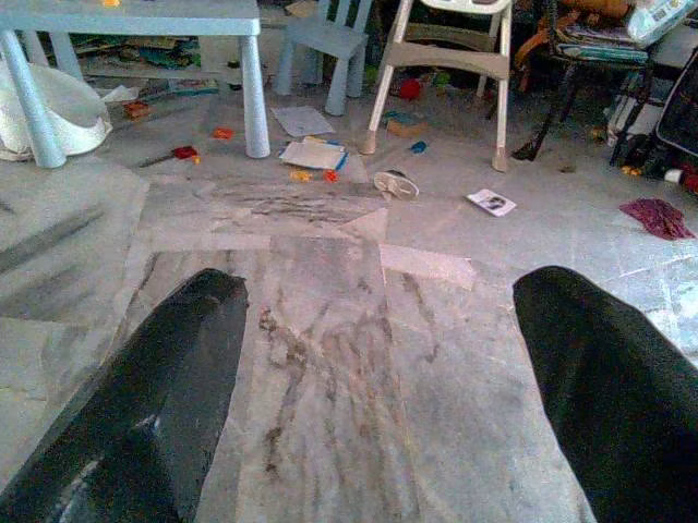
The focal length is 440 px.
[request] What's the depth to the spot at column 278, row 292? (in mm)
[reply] 1093 mm or so.
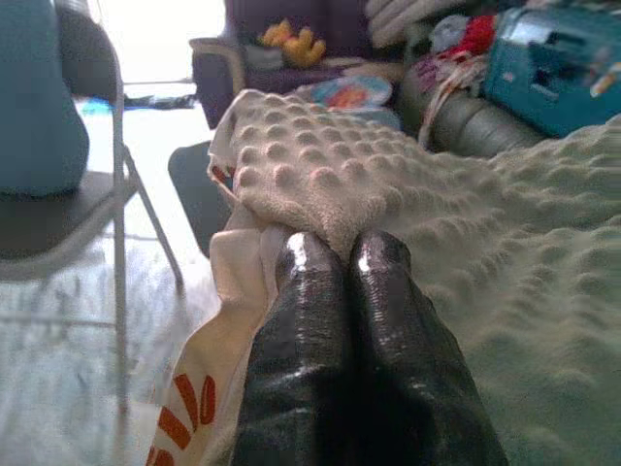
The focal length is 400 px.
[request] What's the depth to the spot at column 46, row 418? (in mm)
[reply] 855 mm or so.
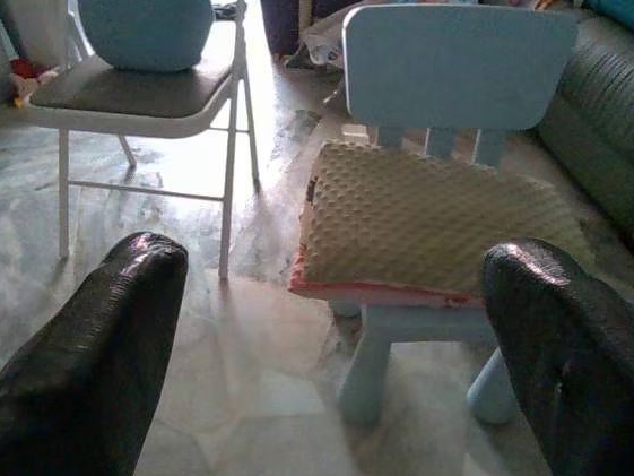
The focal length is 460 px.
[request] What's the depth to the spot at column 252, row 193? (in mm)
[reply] 1355 mm or so.
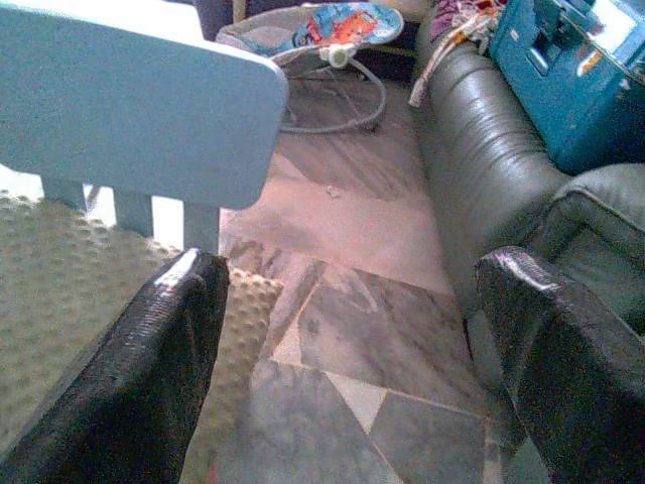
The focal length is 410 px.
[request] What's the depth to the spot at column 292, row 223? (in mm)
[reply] 1160 mm or so.
